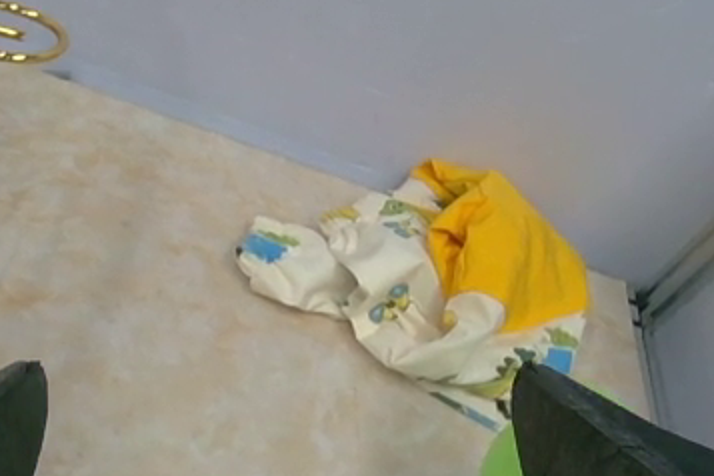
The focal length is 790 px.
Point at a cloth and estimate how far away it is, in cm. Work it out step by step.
Pixel: (455, 283)
Edges: (336, 210), (574, 349)
Size in the image = sqrt((574 - 336)^2 + (349 - 210)^2) = 276 px
True size ≈ 23.1 cm
Distance = focal length * true size / size in the image = 790 * 23.1 / 276 = 66.1 cm
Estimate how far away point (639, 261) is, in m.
0.817
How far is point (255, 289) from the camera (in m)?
0.627
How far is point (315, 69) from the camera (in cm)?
71.7
